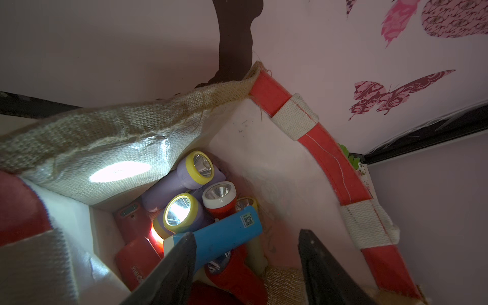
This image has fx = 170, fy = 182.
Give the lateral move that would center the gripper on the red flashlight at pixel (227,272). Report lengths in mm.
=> Probably 23 mm to the left.
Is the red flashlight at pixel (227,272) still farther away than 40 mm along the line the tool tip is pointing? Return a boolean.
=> true
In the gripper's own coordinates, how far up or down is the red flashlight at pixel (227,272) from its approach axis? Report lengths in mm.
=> It's 141 mm down in the gripper's frame.
